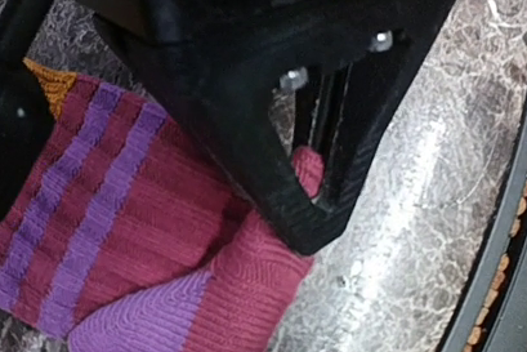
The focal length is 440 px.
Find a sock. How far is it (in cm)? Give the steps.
Pixel: (123, 209)
Edge pixels: (81, 321), (150, 103)
Size in pixels = sqrt((150 - 81)^2 + (321 - 103)^2) = 229 px
True size ≈ 7.3 cm
Depth = focal length * true size / size in pixels = 440 * 7.3 / 229 = 14.0 cm
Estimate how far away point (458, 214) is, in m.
0.148
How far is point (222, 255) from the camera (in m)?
0.121
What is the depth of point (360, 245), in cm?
14.5
